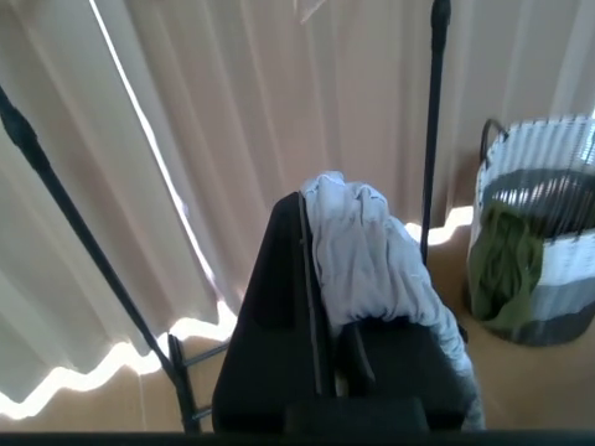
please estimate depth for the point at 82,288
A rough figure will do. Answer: Approx. 41 inches.
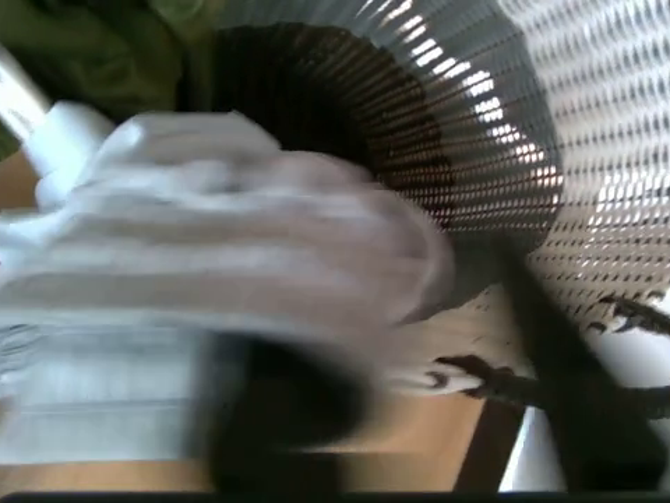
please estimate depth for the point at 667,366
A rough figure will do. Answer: Approx. 25 inches.
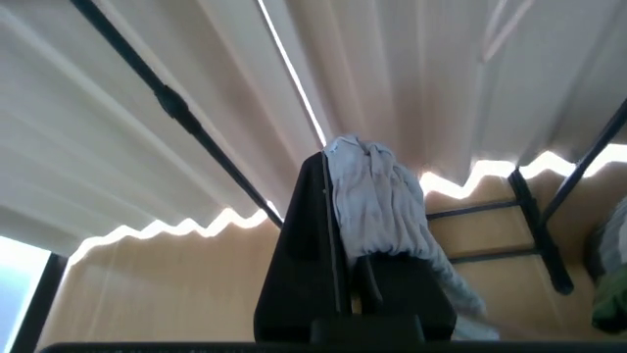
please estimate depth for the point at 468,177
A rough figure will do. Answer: Approx. 44 inches.
